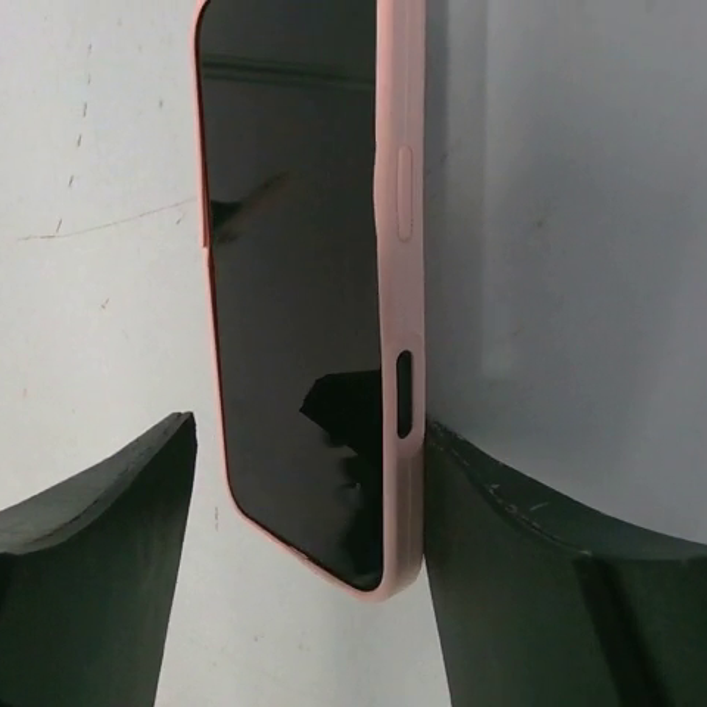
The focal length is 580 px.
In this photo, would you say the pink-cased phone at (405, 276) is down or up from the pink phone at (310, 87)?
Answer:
Down.
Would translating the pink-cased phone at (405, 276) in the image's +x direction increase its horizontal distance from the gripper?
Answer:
Yes.
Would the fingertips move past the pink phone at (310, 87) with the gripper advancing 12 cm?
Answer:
Yes.
